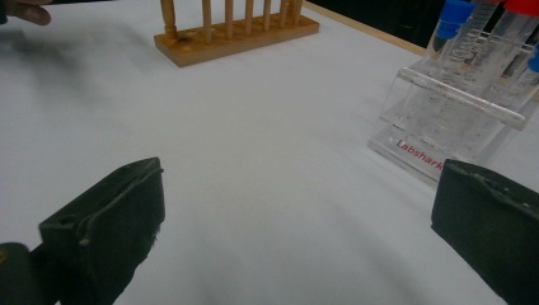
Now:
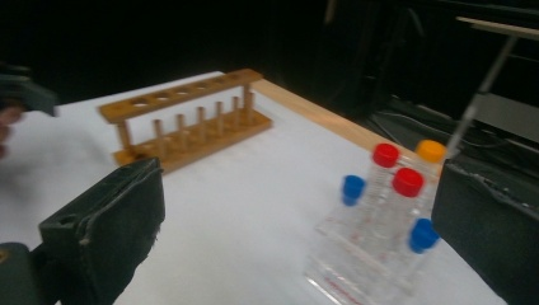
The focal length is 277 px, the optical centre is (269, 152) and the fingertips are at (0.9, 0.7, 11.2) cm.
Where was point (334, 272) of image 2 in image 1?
[411, 132]
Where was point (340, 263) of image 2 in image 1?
[421, 120]
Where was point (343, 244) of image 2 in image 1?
[437, 87]
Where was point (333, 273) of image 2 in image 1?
[409, 134]
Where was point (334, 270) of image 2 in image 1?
[412, 129]
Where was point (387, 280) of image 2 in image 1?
[489, 117]
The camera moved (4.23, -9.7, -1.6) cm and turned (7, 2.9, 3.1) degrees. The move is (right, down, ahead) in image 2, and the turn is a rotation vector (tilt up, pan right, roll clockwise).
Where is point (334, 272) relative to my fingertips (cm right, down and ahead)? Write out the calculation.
In image 1: (411, 132)
Lens distortion: small
With the camera's turn undone = (411, 132) rotated by (-7, -2.9, -3.1) degrees = (393, 159)
Disparity in y = 159 - 272 = -113 px
Pixels from centre = 159 - 152 = 7 px
Depth = (focal length × move down - pixels from centre × move ahead) / disparity = (277 × (-9.7) - 7 × (-1.6)) / (-113) = (-2686.9 - (-11.2)) / (-113) = -2675.7 / (-113) = 23.7 cm
Right of the camera ≈ 5.7 cm
Down from the camera ≈ 10.4 cm
From the fingertips = (right, down, depth) - fingertips = (5.7, 10.4, 23.7) - (0.9, 0.7, 11.2) = (4.8, 9.7, 12.5) cm
Between the fingers? no
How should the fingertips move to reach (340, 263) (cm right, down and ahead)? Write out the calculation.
In image 1: (421, 120)
Lens distortion: small
With the camera's turn undone = (421, 120) rotated by (-7, -2.9, -3.1) degrees = (401, 147)
Disparity in y = 147 - 263 = -116 px
Pixels from centre = 147 - 152 = -5 px
Depth = (focal length × move down - pixels from centre × move ahead) / disparity = (277 × (-9.7) - (-5) × (-1.6)) / (-116) = (-2686.9 - 8) / (-116) = -2694.9 / (-116) = 23.2 cm
Right of the camera = (x - centre x) × depth / focal length = (340 - 269) × 23.2 / 277 = 5.9 cm
Down from the camera = (y - centre y) × depth / focal length = (263 - 152) × 23.2 / 277 = 9.3 cm
From the fingertips = (right, down, depth) - fingertips = (5.9, 9.3, 23.2) - (0.9, 0.7, 11.2) = (5.0, 8.6, 12.0) cm
Between the fingers? no
